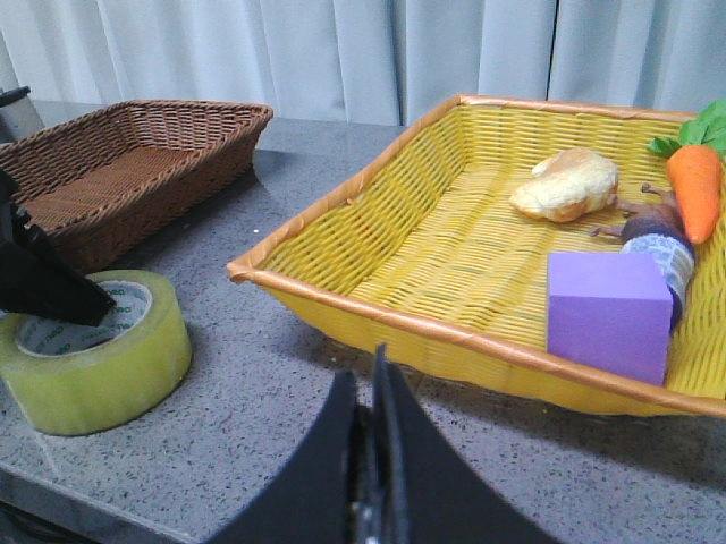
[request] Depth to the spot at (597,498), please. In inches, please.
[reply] 11.0 in
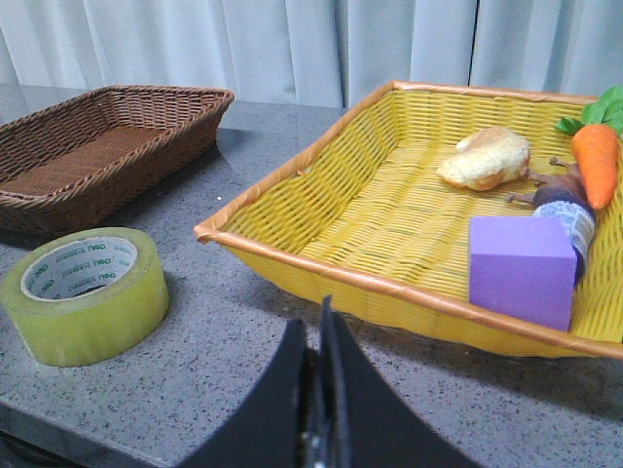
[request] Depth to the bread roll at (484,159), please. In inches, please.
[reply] 18.8 in
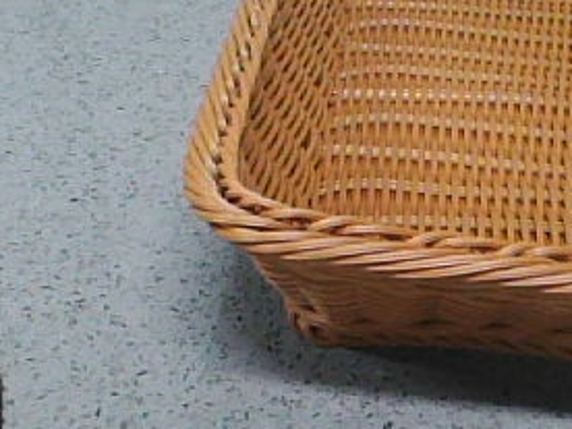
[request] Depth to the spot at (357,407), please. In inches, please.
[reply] 12.2 in
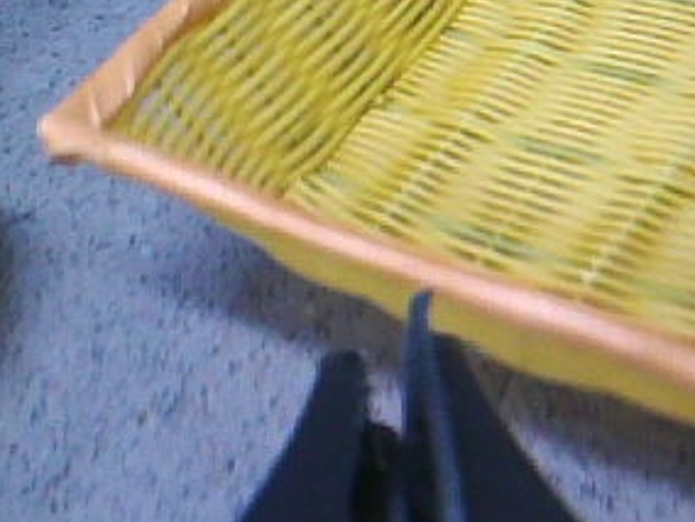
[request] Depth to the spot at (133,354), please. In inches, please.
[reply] 13.8 in
